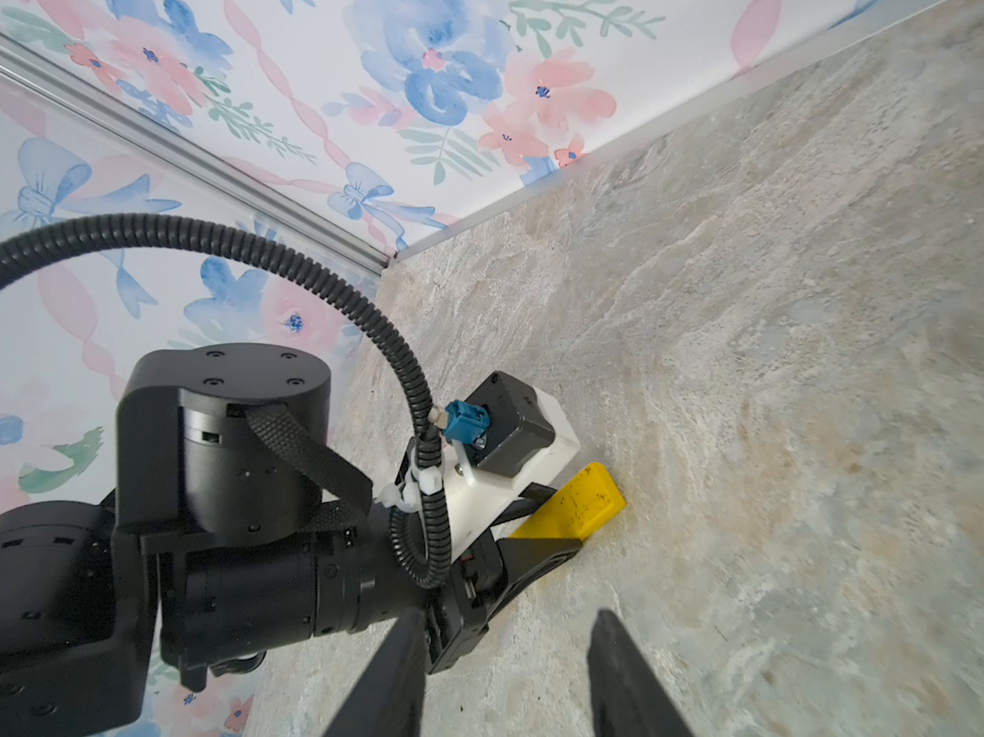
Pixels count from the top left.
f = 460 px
The TCP must translate sideways to align with the yellow block, by 4.6 centimeters right.
The scene depth at the yellow block is 28.5 centimeters.
